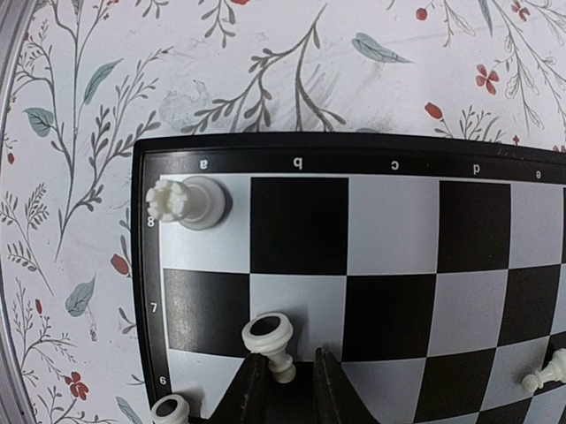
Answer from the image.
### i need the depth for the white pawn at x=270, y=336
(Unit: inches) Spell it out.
three inches

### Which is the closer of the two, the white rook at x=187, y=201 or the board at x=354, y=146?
the white rook

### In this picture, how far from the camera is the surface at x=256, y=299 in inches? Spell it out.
four inches

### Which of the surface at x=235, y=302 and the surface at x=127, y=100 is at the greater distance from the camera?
the surface at x=127, y=100

